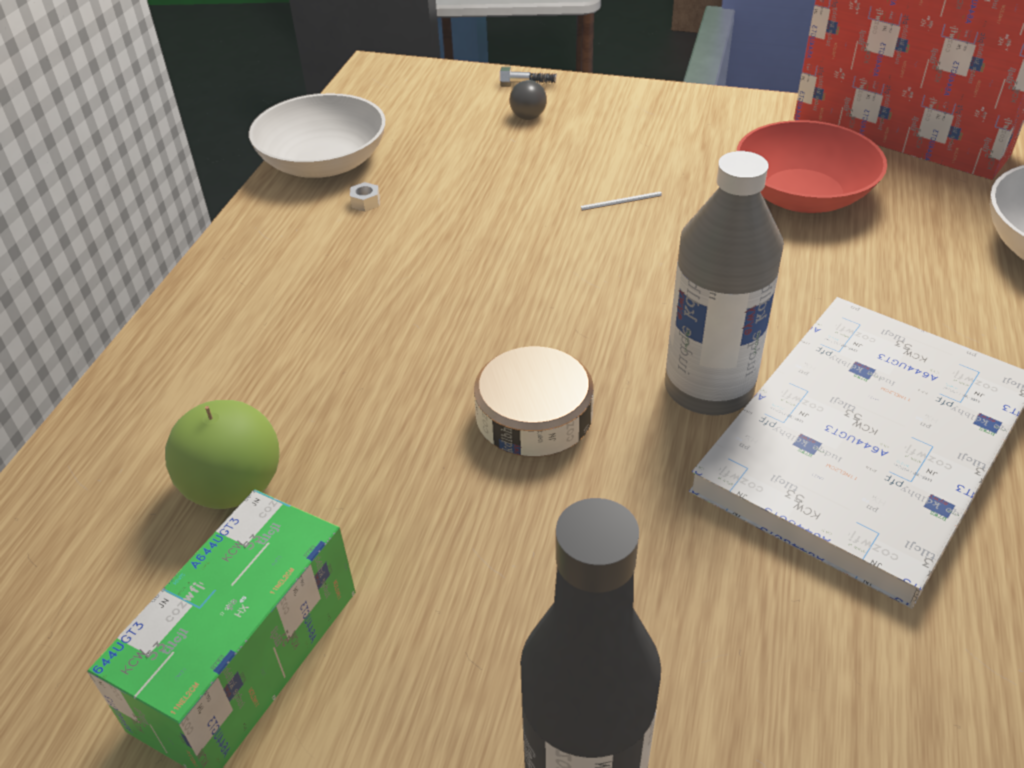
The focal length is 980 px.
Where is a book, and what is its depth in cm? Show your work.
Position in the image: (866, 447)
Edge pixels: (765, 383), (975, 493)
Size in the image = √((975 − 765)² + (493 − 383)²) = 237 px
Actual size ≈ 15.4 cm
Depth = focal length × actual size ÷ size in the image = 980 × 15.4 ÷ 237 = 63.7 cm
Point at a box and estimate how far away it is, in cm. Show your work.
Position in the image: (227, 632)
Edge pixels: (139, 739), (310, 514)
Size in the image = √((310 − 139)² + (739 − 514)²) = 283 px
Actual size ≈ 14.9 cm
Depth = focal length × actual size ÷ size in the image = 980 × 14.9 ÷ 283 = 51.6 cm
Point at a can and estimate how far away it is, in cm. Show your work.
Position in the image: (534, 401)
Edge pixels: (475, 402), (592, 402)
Size in the image = 592 − 475 = 117 px
Actual size ≈ 8.1 cm
Depth = focal length × actual size ÷ size in the image = 980 × 8.1 ÷ 117 = 67.8 cm
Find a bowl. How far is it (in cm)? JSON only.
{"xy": [815, 164], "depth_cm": 93.6}
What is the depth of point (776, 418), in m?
0.678
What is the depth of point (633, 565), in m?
0.354
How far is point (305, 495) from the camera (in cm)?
66.8
